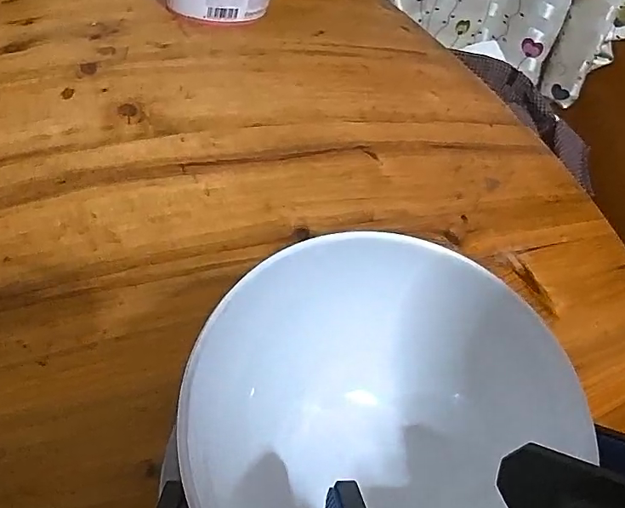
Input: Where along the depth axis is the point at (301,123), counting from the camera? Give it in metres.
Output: About 0.333 m.
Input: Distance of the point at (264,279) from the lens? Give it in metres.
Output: About 0.128 m.
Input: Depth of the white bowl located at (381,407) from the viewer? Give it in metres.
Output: About 0.158 m.
